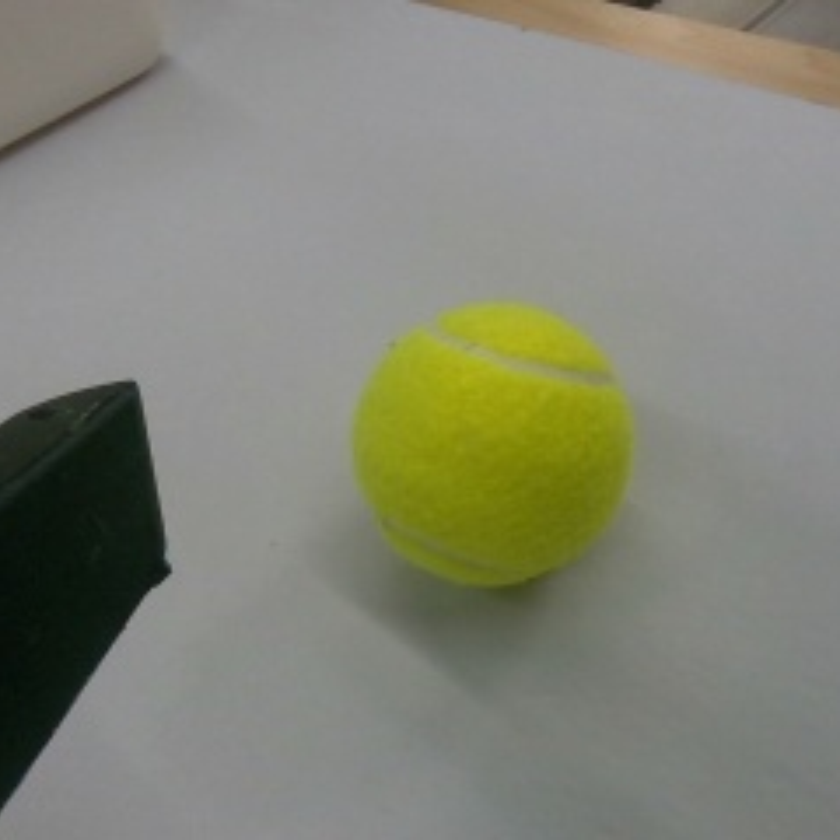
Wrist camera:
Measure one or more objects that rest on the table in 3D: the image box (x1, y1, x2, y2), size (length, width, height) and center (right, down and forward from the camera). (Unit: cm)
yellow tennis ball: [354, 301, 634, 588], [6.0, 4.7, 6.5], [1.8, 1.4, 17.9] cm

